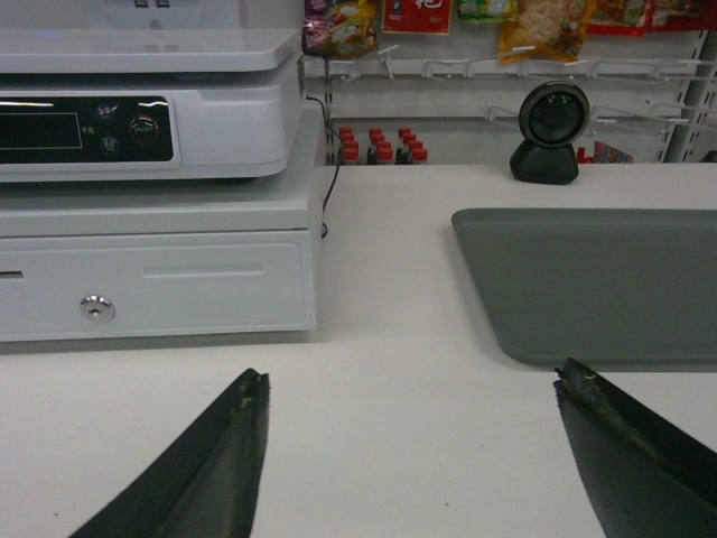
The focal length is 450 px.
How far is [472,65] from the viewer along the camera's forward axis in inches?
42.53

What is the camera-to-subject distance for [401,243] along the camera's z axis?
502mm

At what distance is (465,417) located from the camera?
288 millimetres

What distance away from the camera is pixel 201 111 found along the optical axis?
0.27m

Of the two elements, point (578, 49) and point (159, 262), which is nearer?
point (159, 262)

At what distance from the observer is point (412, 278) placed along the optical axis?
0.43 metres

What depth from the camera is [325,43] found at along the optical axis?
102.1cm

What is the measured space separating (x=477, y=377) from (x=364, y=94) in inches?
37.91

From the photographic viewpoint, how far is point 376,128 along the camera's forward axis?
1.12 meters

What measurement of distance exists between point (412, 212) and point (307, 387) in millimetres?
327

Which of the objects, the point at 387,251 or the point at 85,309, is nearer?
the point at 85,309

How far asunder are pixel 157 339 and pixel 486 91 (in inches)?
40.85

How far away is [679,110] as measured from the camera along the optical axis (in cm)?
116.7

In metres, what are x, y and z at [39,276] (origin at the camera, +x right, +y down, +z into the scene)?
(-0.218, -0.001, 0.301)

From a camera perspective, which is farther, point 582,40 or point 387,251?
point 582,40

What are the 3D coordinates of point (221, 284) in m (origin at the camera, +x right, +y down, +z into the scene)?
(-0.101, 0.004, 0.314)

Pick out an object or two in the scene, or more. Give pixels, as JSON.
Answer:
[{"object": "tray", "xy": [594, 281]}]

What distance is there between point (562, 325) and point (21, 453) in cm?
38.0
